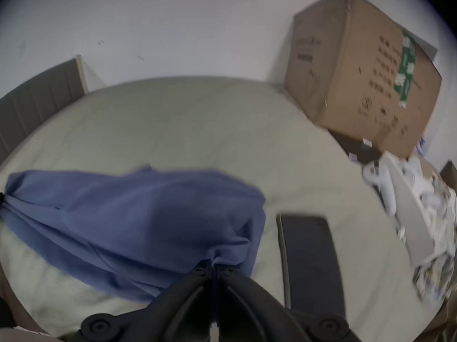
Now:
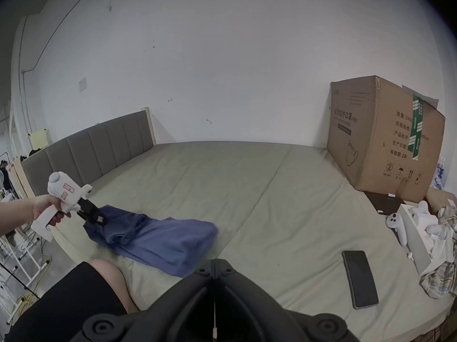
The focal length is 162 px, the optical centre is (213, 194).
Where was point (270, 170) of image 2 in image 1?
[192, 98]
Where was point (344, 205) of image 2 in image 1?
[296, 140]
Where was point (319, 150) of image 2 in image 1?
[272, 85]
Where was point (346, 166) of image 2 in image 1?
[305, 99]
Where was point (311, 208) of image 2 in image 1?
[235, 138]
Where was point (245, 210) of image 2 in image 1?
[126, 144]
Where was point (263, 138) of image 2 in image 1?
[204, 72]
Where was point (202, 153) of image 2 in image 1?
[124, 92]
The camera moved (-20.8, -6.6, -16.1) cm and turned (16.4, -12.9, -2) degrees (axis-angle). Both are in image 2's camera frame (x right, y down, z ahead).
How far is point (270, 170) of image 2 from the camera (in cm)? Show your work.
In image 1: (192, 98)
Lens distortion: too large to triangulate
Depth by eye ≈ 72.0 cm
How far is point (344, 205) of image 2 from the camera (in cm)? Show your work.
In image 1: (296, 140)
Lens distortion: too large to triangulate
Depth by eye ≈ 45.8 cm
